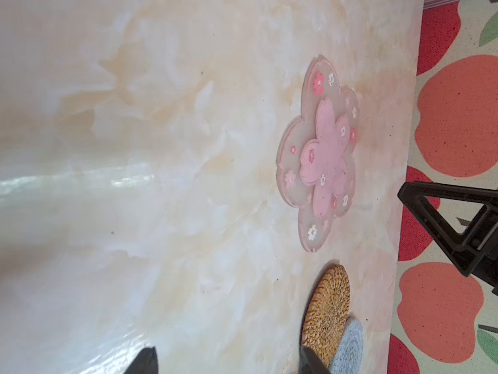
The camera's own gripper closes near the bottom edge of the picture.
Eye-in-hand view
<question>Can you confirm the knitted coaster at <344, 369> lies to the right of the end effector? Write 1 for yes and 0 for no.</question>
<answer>1</answer>
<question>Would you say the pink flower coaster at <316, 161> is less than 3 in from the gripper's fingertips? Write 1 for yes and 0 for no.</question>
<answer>0</answer>
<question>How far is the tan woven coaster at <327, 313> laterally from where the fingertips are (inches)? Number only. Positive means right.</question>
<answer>4.2</answer>
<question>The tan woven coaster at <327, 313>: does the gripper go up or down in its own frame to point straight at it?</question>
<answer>down</answer>
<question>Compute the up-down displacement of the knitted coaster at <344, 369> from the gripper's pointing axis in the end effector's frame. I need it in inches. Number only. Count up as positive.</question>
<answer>-10.1</answer>
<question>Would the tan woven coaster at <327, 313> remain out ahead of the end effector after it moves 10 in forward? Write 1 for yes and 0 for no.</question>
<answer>0</answer>
